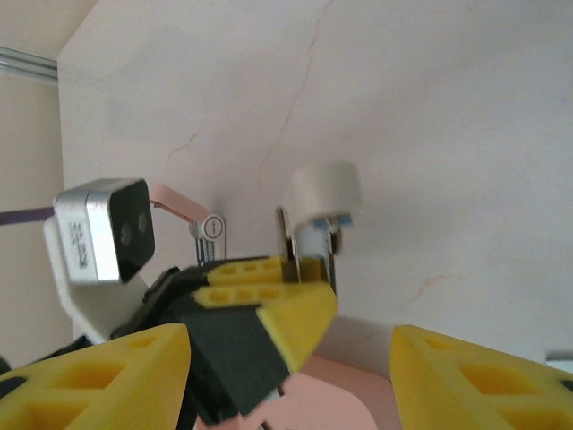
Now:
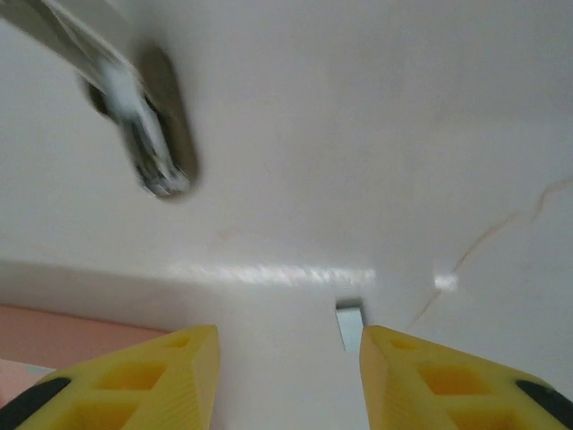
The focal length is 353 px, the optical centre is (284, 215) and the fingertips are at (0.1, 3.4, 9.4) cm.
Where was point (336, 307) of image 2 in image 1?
[546, 358]
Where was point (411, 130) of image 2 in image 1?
out of view
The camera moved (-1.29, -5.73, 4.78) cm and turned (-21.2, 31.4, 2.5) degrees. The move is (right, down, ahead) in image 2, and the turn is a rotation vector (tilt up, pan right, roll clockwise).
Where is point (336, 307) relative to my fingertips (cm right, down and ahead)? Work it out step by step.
In image 1: (546, 358)
Lens distortion: small
Without the rotation = (546, 358) rotated by (21.2, -31.4, -2.5) degrees = (310, 200)
Shift in y = 200 - 307 = -107 px
Pixels from centre = 200 - 215 = -15 px
Depth = (focal length * move down - pixels from centre * move ahead) / shift = (353 * (-5.73) - (-15) * 4.78) / (-107) = (-2022.69 - (-71.7)) / (-107) = -1950.99 / (-107) = 18.2 cm
Right of the camera = (x - centre x) * depth / focal length = (336 - 284) * 18.2 / 353 = 2.7 cm
Down from the camera = (y - centre y) * depth / focal length = (307 - 215) * 18.2 / 353 = 4.7 cm
From the fingertips = (right, down, depth) - fingertips = (2.7, 4.7, 18.2) - (0.1, 3.4, 9.4) = (2.6, 1.3, 8.8) cm
Between the fingers? no
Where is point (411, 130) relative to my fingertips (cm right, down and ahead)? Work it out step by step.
In image 1: out of view, so can't triangulate
Depth ≈ 14.0 cm
Right of the camera = (x - centre x) * depth / focal length = (411 - 284) * 14.0 / 353 = 5.0 cm
Down from the camera = (y - centre y) * depth / focal length = (130 - 215) * 14.0 / 353 = -3.4 cm
From the fingertips = (right, down, depth) - fingertips = (5.0, -3.4, 14.0) - (0.1, 3.4, 9.4) = (4.9, -6.8, 4.6) cm
Between the fingers? no
